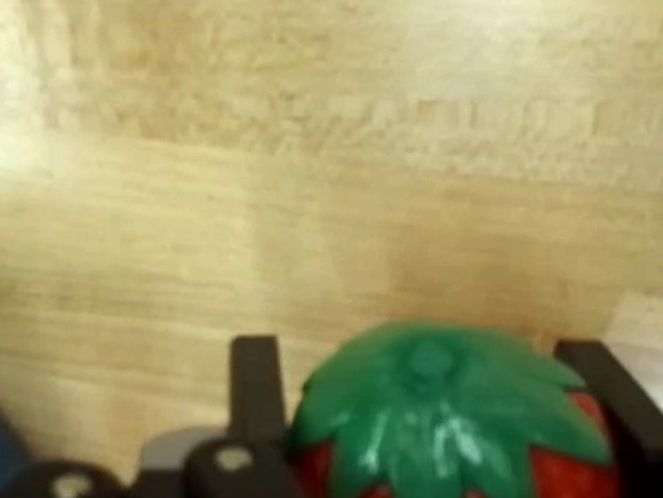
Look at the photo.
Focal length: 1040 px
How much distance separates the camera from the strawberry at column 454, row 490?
approx. 5 in
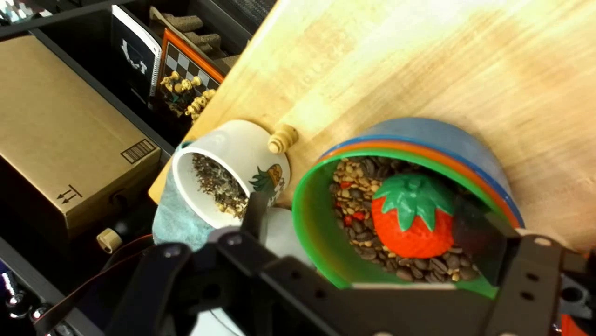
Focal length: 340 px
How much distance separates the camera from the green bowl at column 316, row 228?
approx. 9 in
